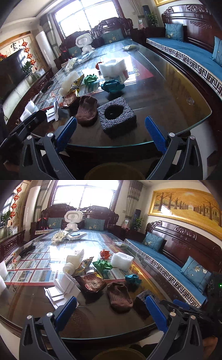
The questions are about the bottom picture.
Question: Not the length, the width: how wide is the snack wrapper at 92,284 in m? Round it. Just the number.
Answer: 0.07

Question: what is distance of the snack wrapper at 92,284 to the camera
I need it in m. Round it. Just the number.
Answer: 0.23

